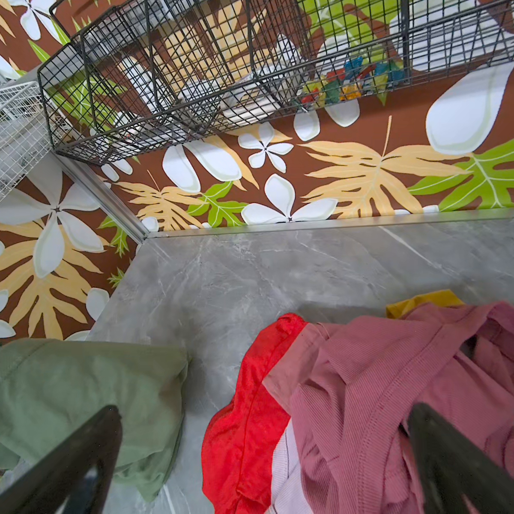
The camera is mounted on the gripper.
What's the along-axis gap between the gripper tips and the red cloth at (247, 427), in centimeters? Around 15.6cm forward.
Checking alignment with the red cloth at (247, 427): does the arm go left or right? Left, as far as I can tell.
